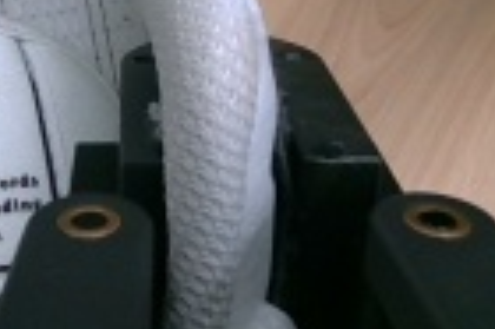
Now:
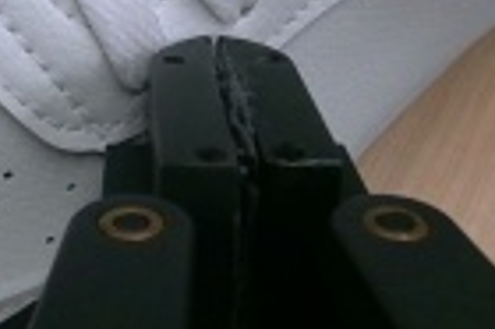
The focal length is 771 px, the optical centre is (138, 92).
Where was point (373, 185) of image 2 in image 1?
hidden
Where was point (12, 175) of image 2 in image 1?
hidden
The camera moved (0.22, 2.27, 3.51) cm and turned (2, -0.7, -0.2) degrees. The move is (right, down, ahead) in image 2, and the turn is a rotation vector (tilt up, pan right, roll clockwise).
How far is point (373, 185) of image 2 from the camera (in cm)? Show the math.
Same point in image 1: hidden, so can't triangulate
Estimated depth: about 18.7 cm
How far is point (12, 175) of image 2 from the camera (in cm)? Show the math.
Same point in image 1: hidden, so can't triangulate
Estimated depth: about 10.8 cm
